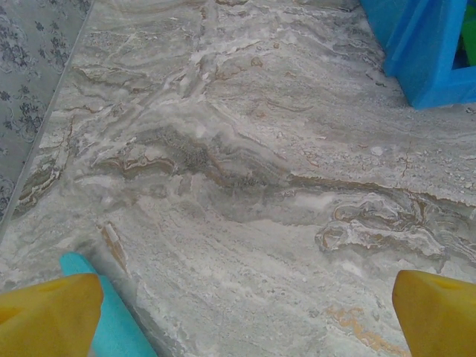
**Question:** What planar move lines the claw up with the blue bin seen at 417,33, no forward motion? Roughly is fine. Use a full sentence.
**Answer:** The planar move that aligns the end effector with the blue bin seen at 417,33 is 15cm right and 8cm up.

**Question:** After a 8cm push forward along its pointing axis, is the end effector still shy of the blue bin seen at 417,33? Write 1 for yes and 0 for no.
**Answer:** 1

